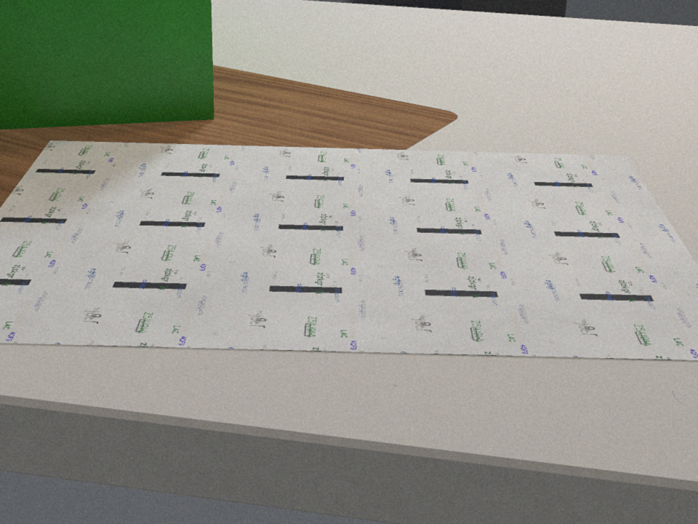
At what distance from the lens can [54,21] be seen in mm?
573

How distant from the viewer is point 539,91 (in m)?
0.68

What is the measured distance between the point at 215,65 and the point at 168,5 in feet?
0.43

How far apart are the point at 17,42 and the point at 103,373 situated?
26.7 centimetres

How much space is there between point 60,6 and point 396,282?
253 mm

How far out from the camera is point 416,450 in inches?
13.27

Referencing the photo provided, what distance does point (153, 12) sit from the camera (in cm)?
58.3

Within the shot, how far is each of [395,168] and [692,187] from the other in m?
0.14

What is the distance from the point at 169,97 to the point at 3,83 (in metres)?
0.09

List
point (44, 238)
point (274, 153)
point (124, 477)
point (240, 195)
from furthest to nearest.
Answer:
point (274, 153)
point (240, 195)
point (44, 238)
point (124, 477)

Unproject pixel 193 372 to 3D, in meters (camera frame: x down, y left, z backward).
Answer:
(0.037, 0.052, -0.373)

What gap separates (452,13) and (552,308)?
494 millimetres

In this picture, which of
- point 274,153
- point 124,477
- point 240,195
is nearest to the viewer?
point 124,477

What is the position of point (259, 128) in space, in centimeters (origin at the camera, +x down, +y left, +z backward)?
(-7.2, 4.8, -60.4)

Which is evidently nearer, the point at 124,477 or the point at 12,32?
the point at 124,477

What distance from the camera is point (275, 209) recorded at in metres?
0.50

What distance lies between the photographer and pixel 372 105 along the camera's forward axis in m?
0.65

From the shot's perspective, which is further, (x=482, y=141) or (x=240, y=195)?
(x=482, y=141)

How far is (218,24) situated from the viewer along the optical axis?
2.676 ft

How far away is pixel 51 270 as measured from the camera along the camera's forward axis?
0.44 m

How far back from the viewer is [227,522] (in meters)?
1.65

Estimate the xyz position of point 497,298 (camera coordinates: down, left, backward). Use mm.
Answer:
(14, -57, -427)
